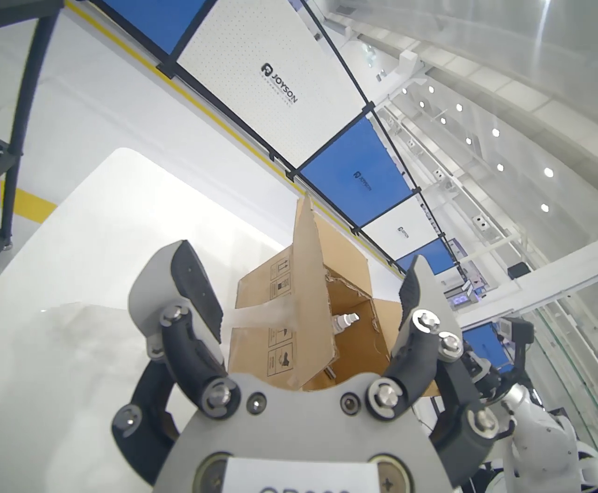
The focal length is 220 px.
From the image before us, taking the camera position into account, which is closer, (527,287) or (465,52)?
(527,287)

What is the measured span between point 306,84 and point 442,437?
2.443 meters

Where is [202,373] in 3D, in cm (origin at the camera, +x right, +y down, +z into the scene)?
(-3.2, 4.1, 7.0)

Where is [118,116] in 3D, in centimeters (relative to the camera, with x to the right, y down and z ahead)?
(-106.3, -74.6, 120.0)

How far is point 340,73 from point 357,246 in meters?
2.123

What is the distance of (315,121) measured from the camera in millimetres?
2210

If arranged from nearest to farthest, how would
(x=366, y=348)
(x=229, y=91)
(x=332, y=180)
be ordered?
(x=366, y=348)
(x=229, y=91)
(x=332, y=180)

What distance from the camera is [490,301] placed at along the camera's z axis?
15.407ft

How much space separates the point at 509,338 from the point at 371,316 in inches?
10.92

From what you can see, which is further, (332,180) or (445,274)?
(445,274)

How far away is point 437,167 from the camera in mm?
6425

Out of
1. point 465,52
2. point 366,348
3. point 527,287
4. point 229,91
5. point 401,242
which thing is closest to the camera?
point 366,348

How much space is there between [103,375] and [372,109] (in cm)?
259.3

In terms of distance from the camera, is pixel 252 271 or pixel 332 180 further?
pixel 332 180

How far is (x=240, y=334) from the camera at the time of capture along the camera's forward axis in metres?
0.378

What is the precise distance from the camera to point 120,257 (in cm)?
32.4

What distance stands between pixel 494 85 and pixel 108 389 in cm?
759.1

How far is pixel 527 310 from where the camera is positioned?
425.6 centimetres

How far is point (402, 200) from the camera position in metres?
3.038

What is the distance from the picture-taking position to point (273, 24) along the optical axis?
64.78 inches

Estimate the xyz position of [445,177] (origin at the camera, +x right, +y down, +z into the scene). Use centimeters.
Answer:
(405.6, -199.4, 627.0)

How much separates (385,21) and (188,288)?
967.4 cm

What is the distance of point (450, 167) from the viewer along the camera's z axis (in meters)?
6.473
